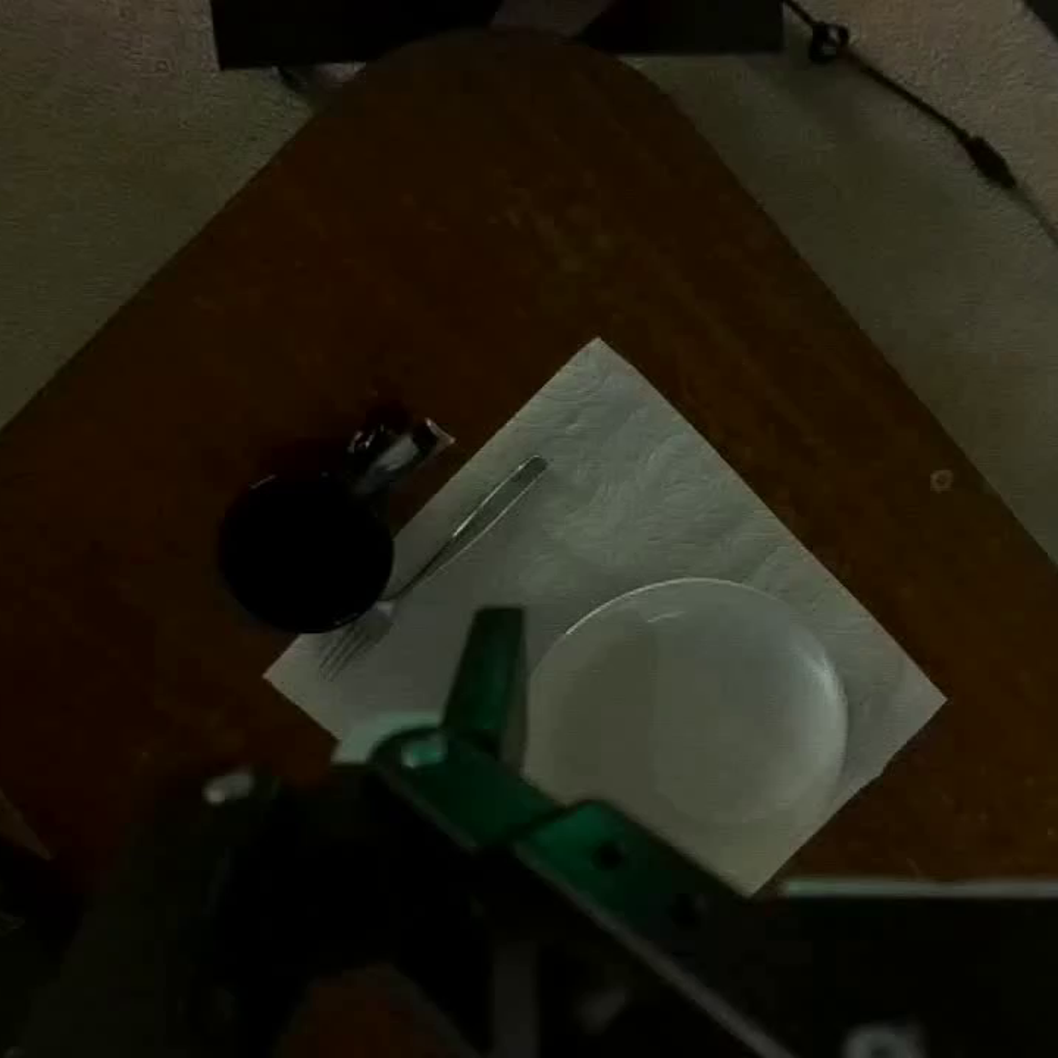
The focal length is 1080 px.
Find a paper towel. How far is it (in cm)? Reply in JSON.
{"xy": [642, 512], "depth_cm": 65.1}
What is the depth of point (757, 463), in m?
0.663
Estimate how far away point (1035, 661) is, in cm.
74.0
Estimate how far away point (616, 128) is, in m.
0.600
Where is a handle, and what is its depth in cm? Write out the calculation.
Pixel: (525, 475)
Endpoints: (403, 596), (541, 458)
Span in pixels = sqrt((541 - 403)**2 + (596 - 458)**2) = 195 px
Actual span ~ 11.5 cm
Distance from the camera = focal length * actual span / span in pixels = 1080 * 11.5 / 195 = 63.7 cm
